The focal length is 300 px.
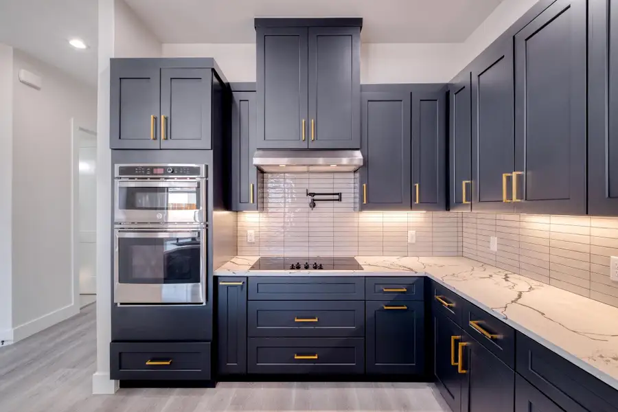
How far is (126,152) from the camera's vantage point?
7.08 ft

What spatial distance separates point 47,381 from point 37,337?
1.11m

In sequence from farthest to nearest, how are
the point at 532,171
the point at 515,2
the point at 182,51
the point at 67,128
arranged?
the point at 67,128, the point at 182,51, the point at 515,2, the point at 532,171

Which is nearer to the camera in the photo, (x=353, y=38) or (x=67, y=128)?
(x=353, y=38)

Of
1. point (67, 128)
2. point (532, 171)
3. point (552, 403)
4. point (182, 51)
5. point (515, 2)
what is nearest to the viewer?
point (552, 403)

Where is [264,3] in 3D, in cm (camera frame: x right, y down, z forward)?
(-34, -153, 227)

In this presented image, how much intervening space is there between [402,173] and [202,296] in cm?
182

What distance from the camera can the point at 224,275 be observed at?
87.7 inches

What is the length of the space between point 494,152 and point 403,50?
1548mm

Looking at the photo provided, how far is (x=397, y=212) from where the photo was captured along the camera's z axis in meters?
2.82

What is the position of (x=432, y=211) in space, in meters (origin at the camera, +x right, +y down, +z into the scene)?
(1.05, 0.04, 2.57)

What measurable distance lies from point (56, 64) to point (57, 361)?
3.13 meters

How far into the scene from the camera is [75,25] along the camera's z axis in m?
2.59

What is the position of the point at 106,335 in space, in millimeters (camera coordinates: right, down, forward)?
(-1467, 939, 2186)

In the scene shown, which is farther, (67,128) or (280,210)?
(67,128)

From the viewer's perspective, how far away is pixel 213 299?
2.22m

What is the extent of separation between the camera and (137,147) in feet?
7.04

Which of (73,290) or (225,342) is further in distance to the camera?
(73,290)

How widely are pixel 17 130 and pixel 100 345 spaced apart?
7.95 ft

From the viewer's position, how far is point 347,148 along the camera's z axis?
2.44 metres

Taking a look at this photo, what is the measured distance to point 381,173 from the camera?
251 cm

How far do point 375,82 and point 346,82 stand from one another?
0.53 metres

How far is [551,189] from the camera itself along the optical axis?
53.3 inches
